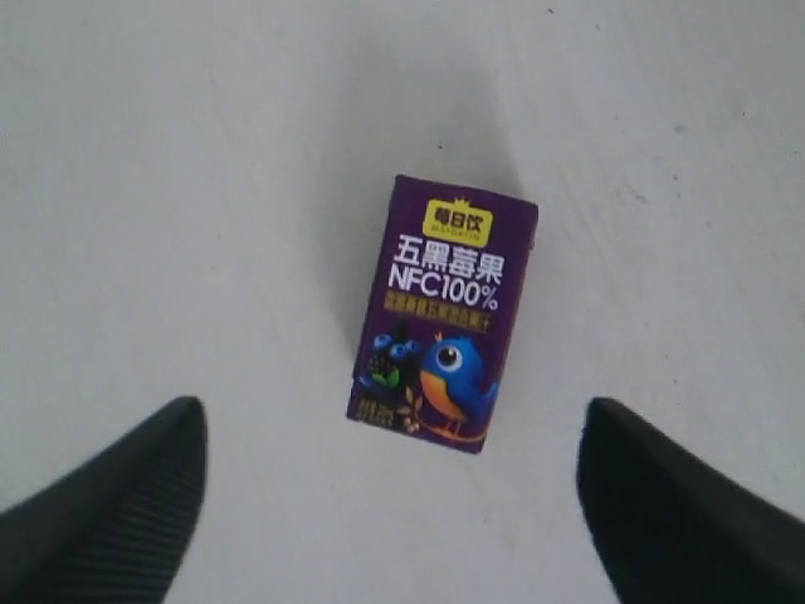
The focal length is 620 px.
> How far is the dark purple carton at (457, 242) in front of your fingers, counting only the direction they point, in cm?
10.2 cm forward.
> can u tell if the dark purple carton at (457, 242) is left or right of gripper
Looks like right.
